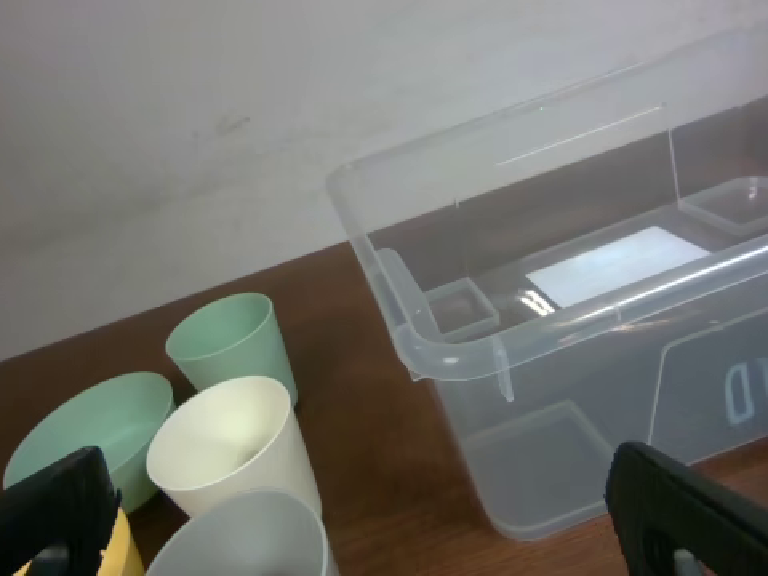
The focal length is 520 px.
Q1. What direction, left or right, puts the gripper in line with the container at column 615, row 240?
A1. Right.

Q2. Give the along-axis distance from the fingertip plane to the teal bowl at column 111, row 418.
A2. 0.255 m.

Q3. how far left-right is the teal bowl at column 111, row 418 relative to the hand
A3. 0.205 m left.

Q4. how far forward along the tool axis is the container at column 615, row 240 relative to the finger tips
A4. 0.354 m.

